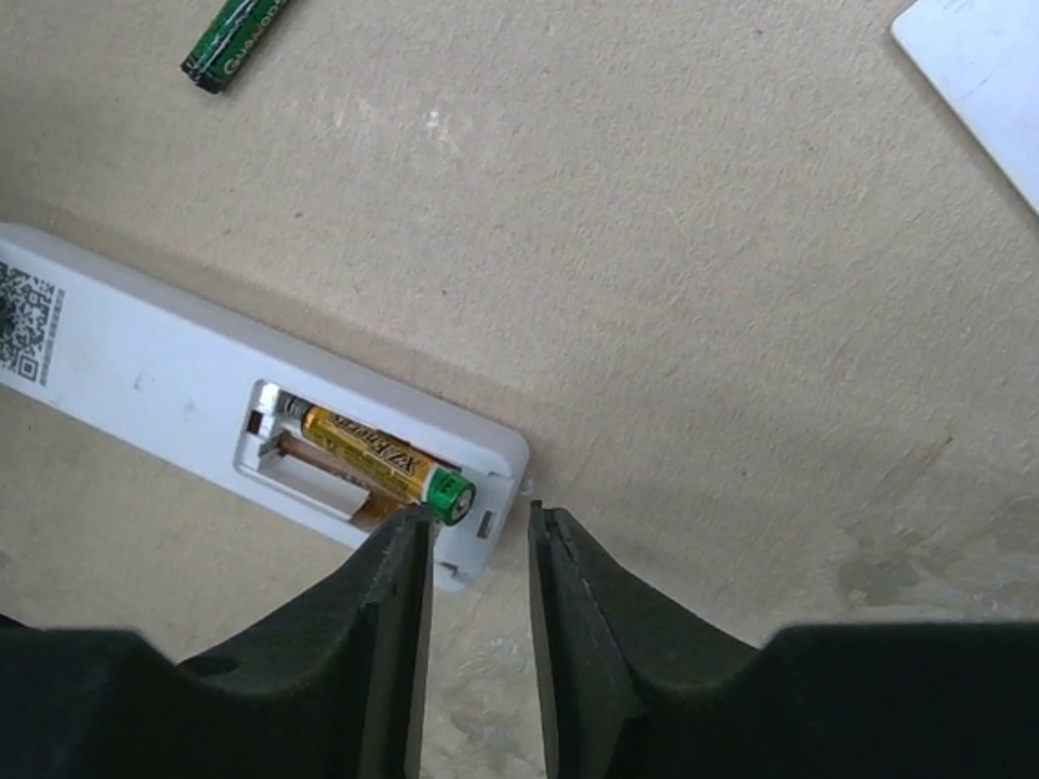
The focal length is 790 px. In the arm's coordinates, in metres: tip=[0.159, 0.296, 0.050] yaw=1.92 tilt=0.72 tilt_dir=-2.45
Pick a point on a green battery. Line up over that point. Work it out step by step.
Green battery: at (234, 33)
Going straight down, the gripper lands at: (508, 488)
Error right in the picture ≈ -0.065 m
Error up in the picture ≈ 0.098 m
Picture right, in the arm's axes = (cos(yaw), sin(yaw)) = (cos(1.92), sin(1.92)) = (-0.342, 0.940)
Picture up, in the arm's axes = (-sin(yaw), cos(yaw)) = (-0.940, -0.342)
Move = error right × picture right + error up × picture up = -0.065 × (-0.342, 0.940) + 0.098 × (-0.940, -0.342) = (-0.070, -0.095) m
Goal = tip + move = (0.159, 0.296) + (-0.070, -0.095) = (0.089, 0.201) m
Length of the move = √((-0.070)² + (-0.095)²) = 0.118 m
Lined up before moving (within 0.02 m)? 0.118 ≥ 0.02, so no
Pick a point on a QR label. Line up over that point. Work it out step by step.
QR label: at (20, 350)
Going straight down, the gripper lands at: (508, 488)
Error right in the picture ≈ -0.120 m
Error up in the picture ≈ 0.027 m
Picture right, in the arm's axes = (cos(yaw), sin(yaw)) = (cos(1.92), sin(1.92)) = (-0.342, 0.940)
Picture up, in the arm's axes = (-sin(yaw), cos(yaw)) = (-0.940, -0.342)
Move = error right × picture right + error up × picture up = -0.120 × (-0.342, 0.940) + 0.027 × (-0.940, -0.342) = (0.016, -0.122) m
Goal = tip + move = (0.159, 0.296) + (0.016, -0.122) = (0.175, 0.174) m
Length of the move = √(0.016² + (-0.122)²) = 0.123 m
Lined up before moving (within 0.02 m)? 0.123 ≥ 0.02, so no
